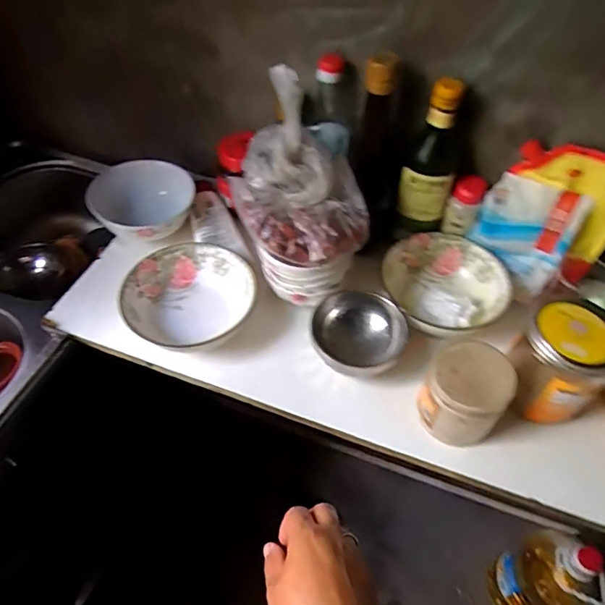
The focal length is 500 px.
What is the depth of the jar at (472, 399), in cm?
53.9
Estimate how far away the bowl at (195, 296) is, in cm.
63.5
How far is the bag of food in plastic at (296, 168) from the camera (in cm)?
53.1
